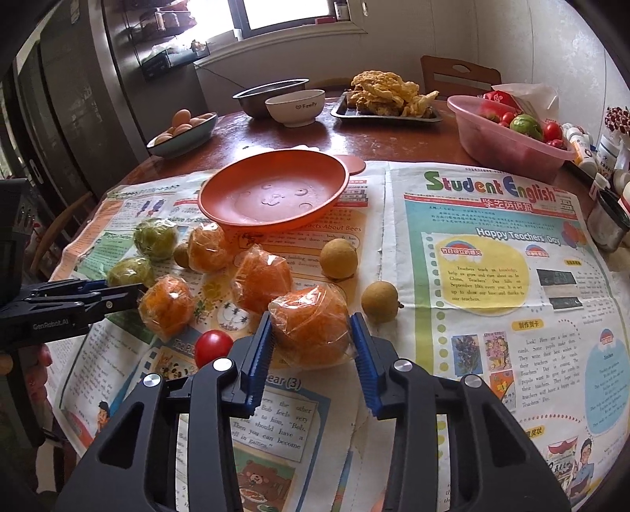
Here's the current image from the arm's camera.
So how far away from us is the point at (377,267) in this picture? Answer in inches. 6.6 inches
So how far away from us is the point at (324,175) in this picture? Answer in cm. 23.7 centimetres
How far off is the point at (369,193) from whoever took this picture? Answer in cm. 22.3 centimetres
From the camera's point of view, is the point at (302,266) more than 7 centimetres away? Yes
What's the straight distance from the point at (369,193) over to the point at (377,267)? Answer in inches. 3.5 inches
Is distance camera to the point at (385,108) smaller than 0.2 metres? No
